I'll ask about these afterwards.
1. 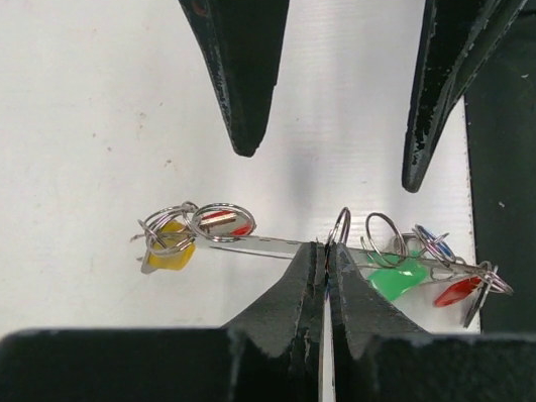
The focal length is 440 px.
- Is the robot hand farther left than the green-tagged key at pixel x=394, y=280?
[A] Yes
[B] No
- [A]
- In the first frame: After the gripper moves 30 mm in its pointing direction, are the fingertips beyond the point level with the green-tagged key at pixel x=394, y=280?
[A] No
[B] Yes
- [A]
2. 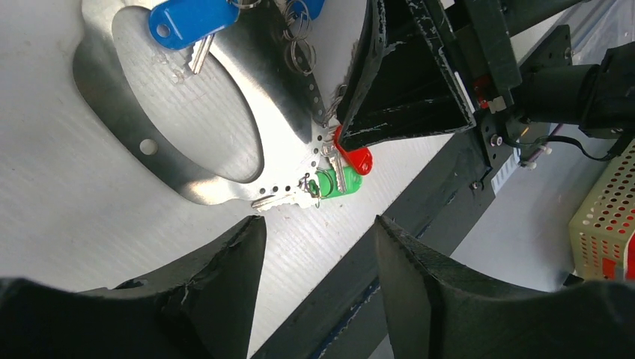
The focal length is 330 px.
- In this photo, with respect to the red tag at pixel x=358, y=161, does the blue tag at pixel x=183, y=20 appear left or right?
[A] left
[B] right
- [A]
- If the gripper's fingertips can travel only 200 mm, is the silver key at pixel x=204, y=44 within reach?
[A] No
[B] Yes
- [B]
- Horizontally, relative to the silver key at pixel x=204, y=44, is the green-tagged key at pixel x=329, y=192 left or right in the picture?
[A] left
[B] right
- [B]
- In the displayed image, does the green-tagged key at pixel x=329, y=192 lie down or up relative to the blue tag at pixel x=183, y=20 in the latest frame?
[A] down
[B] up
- [A]
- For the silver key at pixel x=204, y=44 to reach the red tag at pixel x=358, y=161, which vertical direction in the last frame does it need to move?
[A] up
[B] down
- [B]
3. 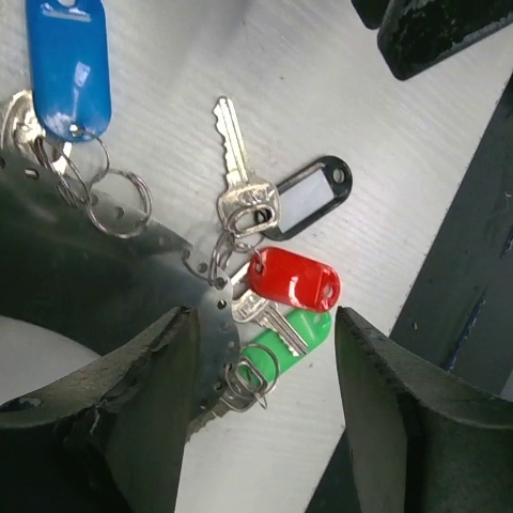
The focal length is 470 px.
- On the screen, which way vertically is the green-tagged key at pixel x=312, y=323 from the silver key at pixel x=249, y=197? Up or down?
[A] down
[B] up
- [A]
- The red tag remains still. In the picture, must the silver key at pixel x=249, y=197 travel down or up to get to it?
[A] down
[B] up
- [A]
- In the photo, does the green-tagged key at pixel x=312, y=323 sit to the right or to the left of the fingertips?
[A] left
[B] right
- [B]
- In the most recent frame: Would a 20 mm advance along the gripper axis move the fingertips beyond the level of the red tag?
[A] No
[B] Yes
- [A]
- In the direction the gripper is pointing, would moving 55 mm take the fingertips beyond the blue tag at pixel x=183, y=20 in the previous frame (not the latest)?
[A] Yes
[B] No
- [B]
